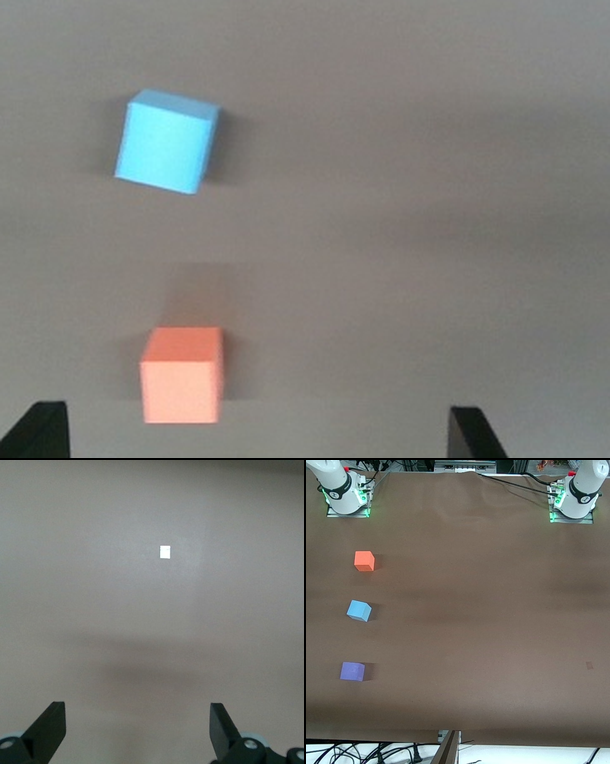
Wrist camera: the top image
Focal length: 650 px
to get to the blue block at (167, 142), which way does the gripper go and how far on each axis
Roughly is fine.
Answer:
4 inches left, 2 inches up and 13 inches forward.
